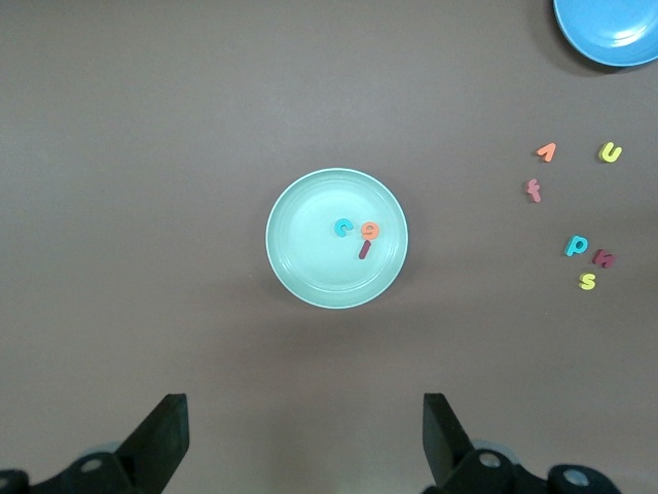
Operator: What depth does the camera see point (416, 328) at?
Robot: It's 60.0 centimeters away.
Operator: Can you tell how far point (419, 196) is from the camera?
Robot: The depth is 56.7 centimeters.
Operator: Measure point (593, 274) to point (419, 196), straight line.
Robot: About 28.4 centimeters.
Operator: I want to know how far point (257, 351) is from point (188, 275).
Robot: Estimated: 15.4 centimeters.
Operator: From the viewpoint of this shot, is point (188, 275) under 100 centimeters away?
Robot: yep
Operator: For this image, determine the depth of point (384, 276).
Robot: Roughly 56.9 centimeters from the viewpoint.
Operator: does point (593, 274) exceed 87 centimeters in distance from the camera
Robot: nope
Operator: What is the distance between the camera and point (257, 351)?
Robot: About 60.7 centimeters from the camera.
